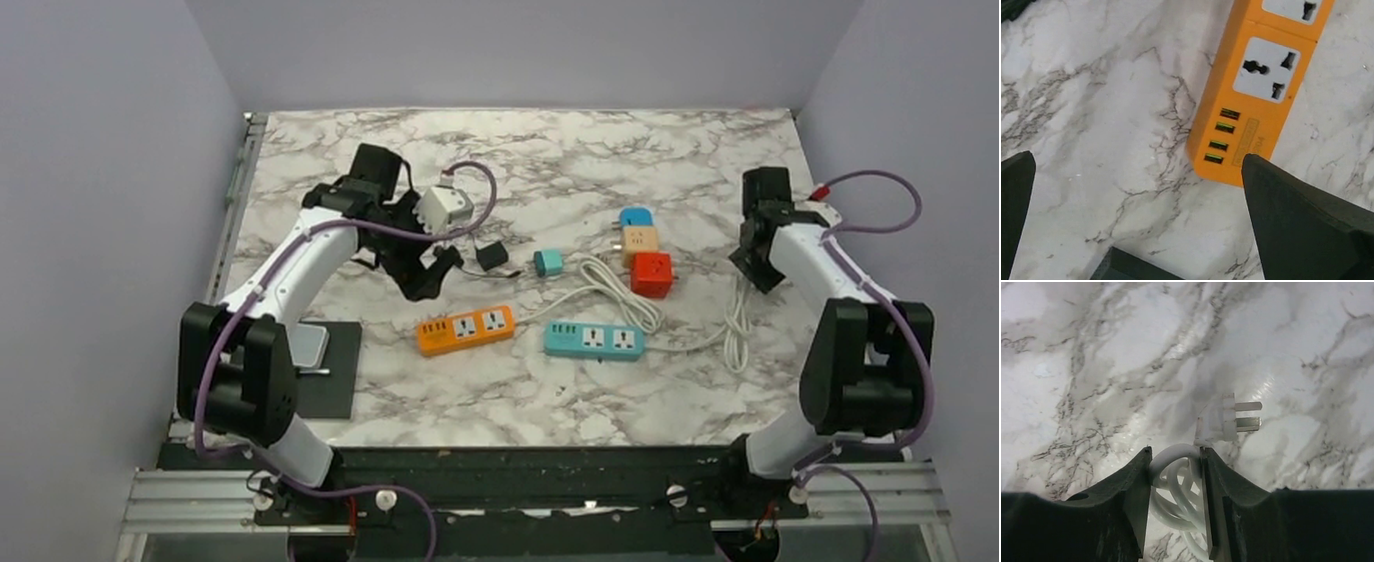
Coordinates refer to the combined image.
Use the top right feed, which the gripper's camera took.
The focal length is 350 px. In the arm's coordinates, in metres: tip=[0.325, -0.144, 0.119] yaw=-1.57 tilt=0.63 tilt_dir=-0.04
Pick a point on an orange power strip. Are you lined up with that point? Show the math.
Orange power strip: at (1272, 51)
Where the gripper would land, going straight down: (1139, 109)
Offset right in the image ≈ 0.080 m
Offset up in the image ≈ 0.042 m
Image right, in the arm's axes = (cos(yaw), sin(yaw)) = (cos(-1.57), sin(-1.57)) = (0.001, -1.000)
Image up, in the arm's axes = (-sin(yaw), cos(yaw)) = (1.000, 0.001)
Move = offset right × image right + offset up × image up = 0.080 × (0.001, -1.000) + 0.042 × (1.000, 0.001) = (0.042, -0.080) m
Target = tip + move = (0.325, -0.144) + (0.042, -0.080) = (0.367, -0.224) m
Length of the move = √(0.042² + (-0.080)²) = 0.090 m
Lined up (within 0.02 m)? 0.090 ≥ 0.02, so no
